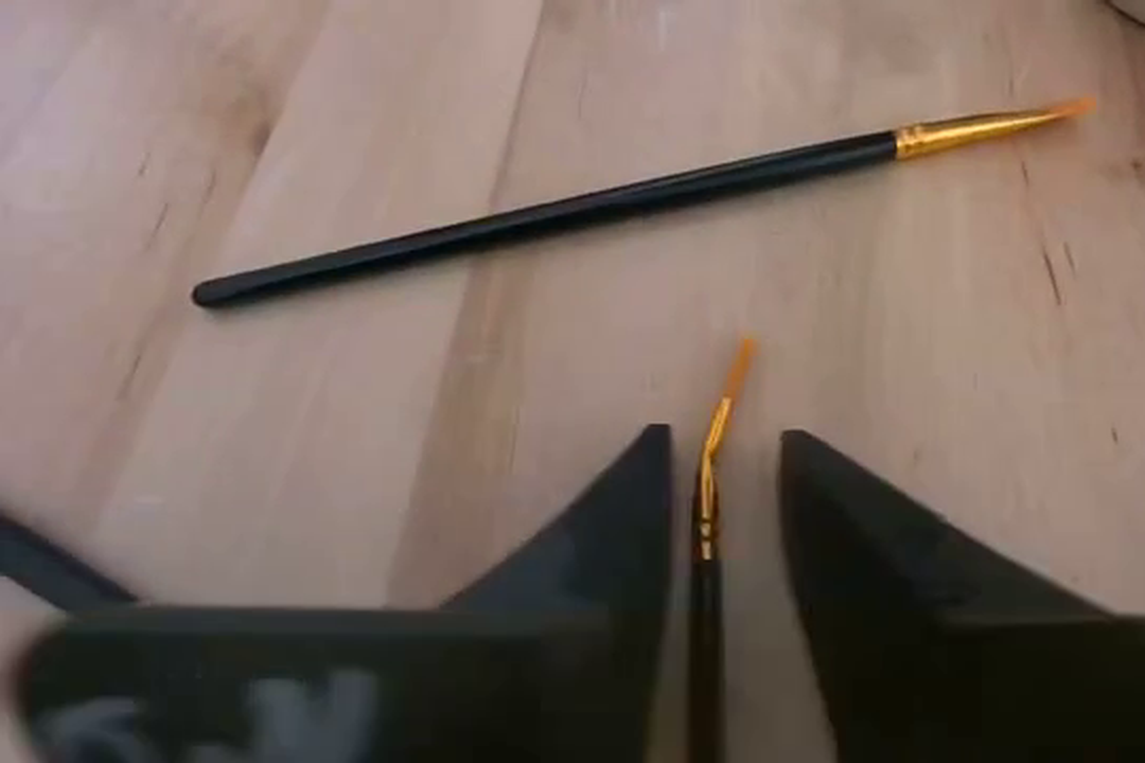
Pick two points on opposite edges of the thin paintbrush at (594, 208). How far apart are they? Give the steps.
True size ~ 16.3 cm
Edge pixels: (193, 295), (1092, 101)
Size in the image = sqrt((1092 - 193)**2 + (295 - 101)**2) = 920 px
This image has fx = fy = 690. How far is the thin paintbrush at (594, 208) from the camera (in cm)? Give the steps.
Distance = focal length * true size / size in the image = 690 * 16.3 / 920 = 12.2 cm
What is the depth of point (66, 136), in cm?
11.7
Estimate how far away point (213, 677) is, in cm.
3.3
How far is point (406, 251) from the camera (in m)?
0.108
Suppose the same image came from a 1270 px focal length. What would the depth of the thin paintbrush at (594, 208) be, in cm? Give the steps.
Distance = focal length * true size / size in the image = 1270 * 16.3 / 920 = 22.5 cm
